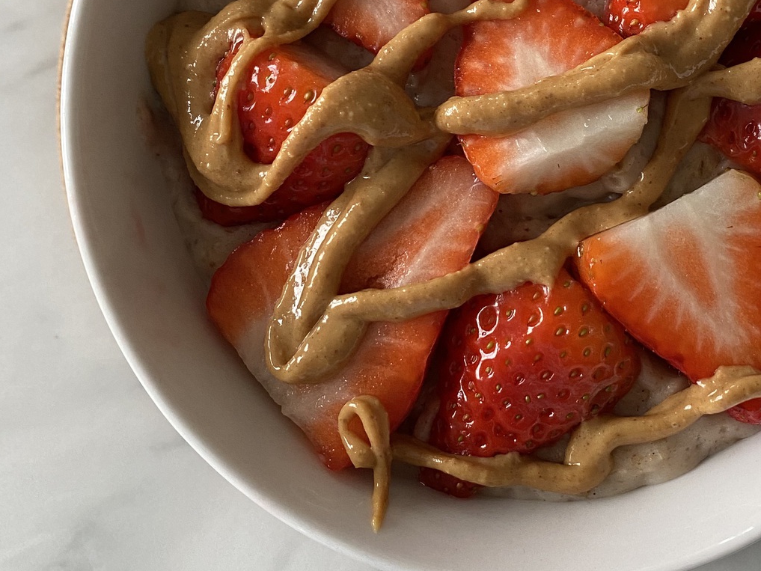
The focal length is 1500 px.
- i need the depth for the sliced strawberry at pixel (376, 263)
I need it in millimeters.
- ~224 mm
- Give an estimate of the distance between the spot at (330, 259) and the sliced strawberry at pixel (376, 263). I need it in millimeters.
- ~8 mm
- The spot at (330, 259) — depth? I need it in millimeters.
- ~220 mm
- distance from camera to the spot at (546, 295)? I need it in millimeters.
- ~219 mm
